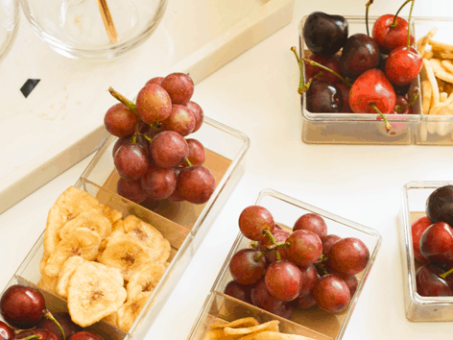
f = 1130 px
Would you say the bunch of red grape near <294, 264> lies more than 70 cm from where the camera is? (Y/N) N
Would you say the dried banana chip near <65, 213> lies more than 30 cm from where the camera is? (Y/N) Y
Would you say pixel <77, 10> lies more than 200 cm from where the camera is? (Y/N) N
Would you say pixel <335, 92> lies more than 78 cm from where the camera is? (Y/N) N
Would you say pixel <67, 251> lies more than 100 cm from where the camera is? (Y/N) N
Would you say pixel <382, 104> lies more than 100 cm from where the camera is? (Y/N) N
